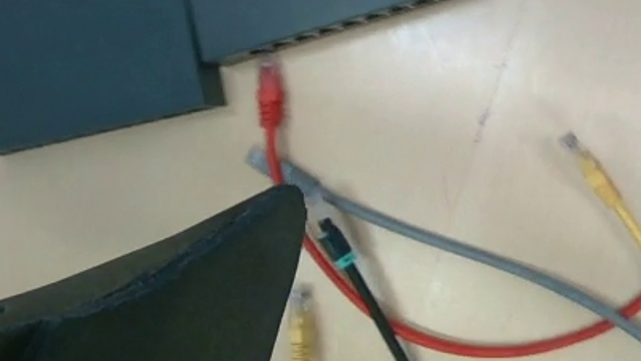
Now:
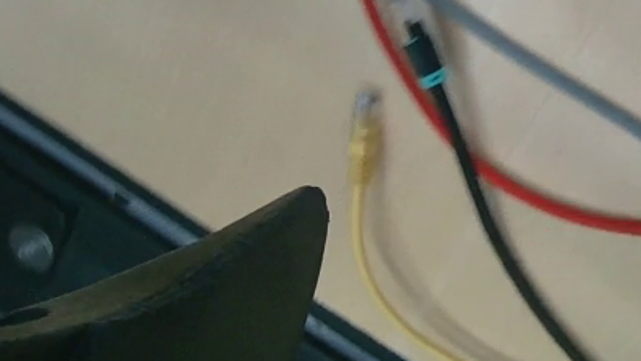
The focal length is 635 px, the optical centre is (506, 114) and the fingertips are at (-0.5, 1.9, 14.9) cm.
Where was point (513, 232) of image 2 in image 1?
out of view
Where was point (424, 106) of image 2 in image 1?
[344, 286]
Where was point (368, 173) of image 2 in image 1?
[307, 357]
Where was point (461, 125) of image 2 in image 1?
[375, 296]
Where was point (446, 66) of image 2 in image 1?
[355, 250]
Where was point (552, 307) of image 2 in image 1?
out of view
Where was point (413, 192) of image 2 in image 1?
out of view
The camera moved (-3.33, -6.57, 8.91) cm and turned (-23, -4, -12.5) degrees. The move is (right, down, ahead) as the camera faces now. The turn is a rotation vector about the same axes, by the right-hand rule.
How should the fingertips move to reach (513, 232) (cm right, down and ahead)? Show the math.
Same point in image 1: out of view, so can't triangulate
Depth by eye ≈ 31.0 cm
Right of the camera = (x − centre x) × depth ÷ focal length = (513 − 506) × 31.0 ÷ 635 = 0.3 cm
Down from the camera = (y − centre y) × depth ÷ focal length = (232 − 114) × 31.0 ÷ 635 = 5.8 cm
From the fingertips = (right, down, depth) − fingertips = (0.3, 5.8, 31.0) − (-0.5, 1.9, 14.9) = (0.8, 3.9, 16.1) cm
If I closed now, would that point be between the fingertips? no
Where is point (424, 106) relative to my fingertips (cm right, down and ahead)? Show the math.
Same point in image 1: (344, 286)
Lens distortion: small
Corrected for the turn = (344, 286) rotated by (23, 4, 12.5) degrees = (388, -5)
Shift in y = -5 − 106 = -111 px
Pixels from centre = -5 − 114 = -119 px
Depth = (focal length × move down − pixels from centre × move ahead) ÷ shift = (635 × (-6.57) − (-119) × 8.91) ÷ (-111) = (-4171.95 − (-1060.29)) ÷ (-111) = -3111.66 ÷ (-111) = 28.0 cm
Right of the camera = (x − centre x) × depth ÷ focal length = (424 − 506) × 28.0 ÷ 635 = -3.6 cm
Down from the camera = (y − centre y) × depth ÷ focal length = (106 − 114) × 28.0 ÷ 635 = -0.4 cm
From the fingertips = (right, down, depth) − fingertips = (-3.6, -0.4, 28.0) − (-0.5, 1.9, 14.9) = (-3.1, -2.3, 13.1) cm
If I closed now, would that point be between the fingertips? no
